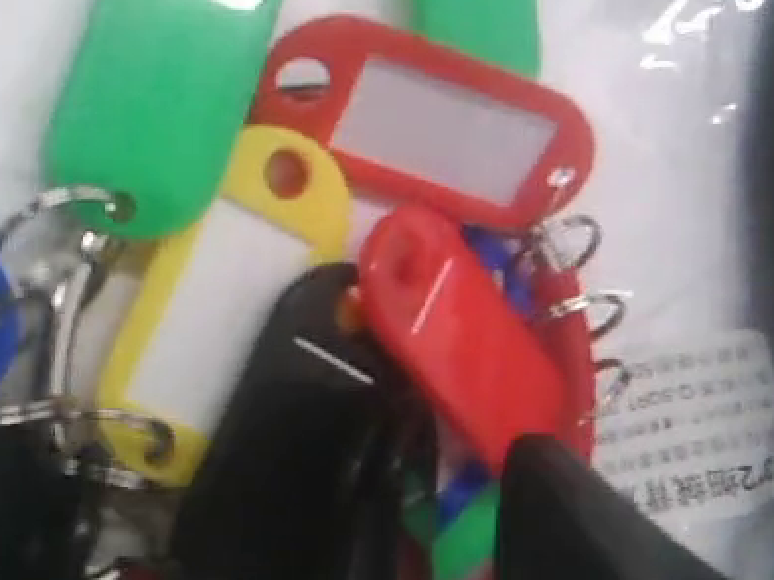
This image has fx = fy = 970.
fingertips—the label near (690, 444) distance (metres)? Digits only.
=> 0.070
